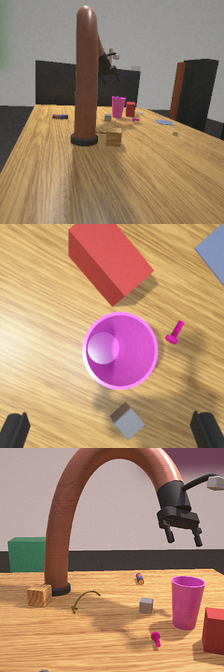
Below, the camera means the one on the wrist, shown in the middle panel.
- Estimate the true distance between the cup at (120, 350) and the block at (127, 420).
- 95 mm
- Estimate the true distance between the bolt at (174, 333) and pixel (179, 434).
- 156 mm
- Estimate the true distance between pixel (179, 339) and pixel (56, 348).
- 189 mm
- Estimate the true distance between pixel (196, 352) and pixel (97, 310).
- 171 mm
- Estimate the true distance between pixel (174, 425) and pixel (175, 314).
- 171 mm
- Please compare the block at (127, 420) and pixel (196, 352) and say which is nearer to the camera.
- the block at (127, 420)
